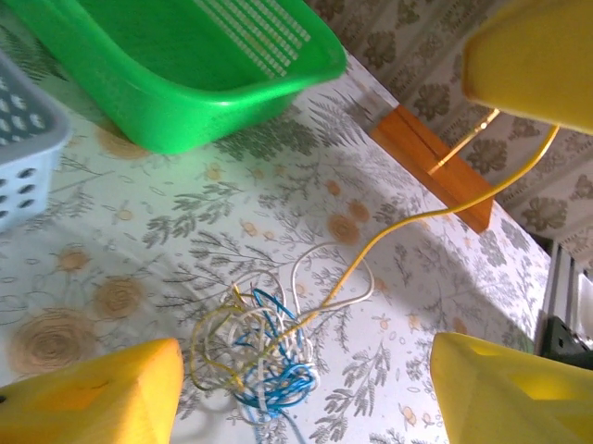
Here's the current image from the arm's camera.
What 3D move, in the hand's own frame, puts the fingertips on the blue basket at (33, 125) in cm? Round it. Don't use digits. Answer: Left by fifteen centimetres; up by three centimetres; forward by thirteen centimetres.
How far does the green basket at (183, 73) sit to either side of the jaws in cm? Round it. Don't use digits. Answer: Left by thirteen centimetres.
tcp to the green basket at (183, 73) along the approach axis, how far
Give it in cm. Round it. Don't use digits. Answer: Thirty-four centimetres.
To line the tool tip up with the green basket at (183, 73), do you move up or down in the image? Answer: Up.
